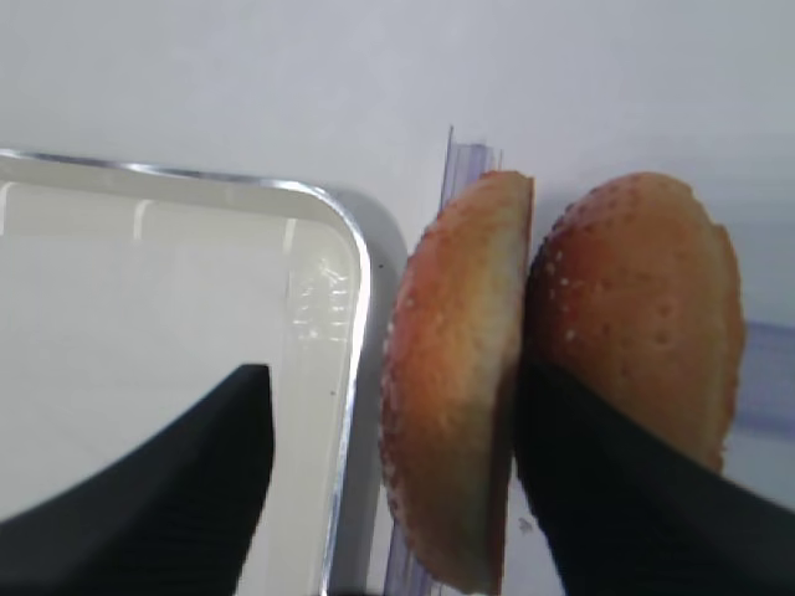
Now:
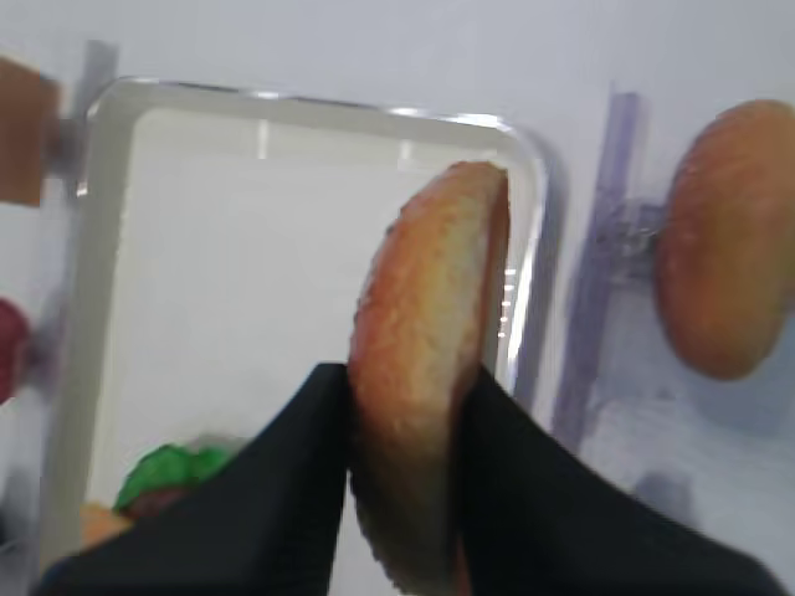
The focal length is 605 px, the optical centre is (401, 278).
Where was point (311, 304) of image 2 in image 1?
[83, 430]
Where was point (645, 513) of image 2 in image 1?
on the gripper
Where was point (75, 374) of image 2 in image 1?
out of view
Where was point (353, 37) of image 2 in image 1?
[116, 74]
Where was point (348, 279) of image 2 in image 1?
[131, 394]
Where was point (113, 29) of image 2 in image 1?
out of view
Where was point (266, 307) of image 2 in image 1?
[23, 436]
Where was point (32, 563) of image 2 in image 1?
out of view
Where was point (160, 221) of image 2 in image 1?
out of view
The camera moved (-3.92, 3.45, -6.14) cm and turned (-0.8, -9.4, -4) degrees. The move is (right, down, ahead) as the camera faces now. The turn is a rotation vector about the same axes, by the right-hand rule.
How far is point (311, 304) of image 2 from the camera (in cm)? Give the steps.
Match in image 1: (83, 430)
Lens distortion: small
Corrected for the turn = (83, 430) rotated by (0.8, 9.4, 4) degrees = (193, 393)
Shift in x = 193 − 311 = -118 px
Pixels from centre = 193 − 401 = -208 px
Depth = (focal length × move right − pixels from centre × move ahead) ÷ shift = (605 × (-3.92) − (-208) × (-6.14)) ÷ (-118) = (-2371.6 − 1277.12) ÷ (-118) = -3648.72 ÷ (-118) = 30.9 cm
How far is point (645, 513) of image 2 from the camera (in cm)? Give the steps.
Match in image 1: it moves with the camera, so can't triangulate
Depth by eye ≈ 6.9 cm
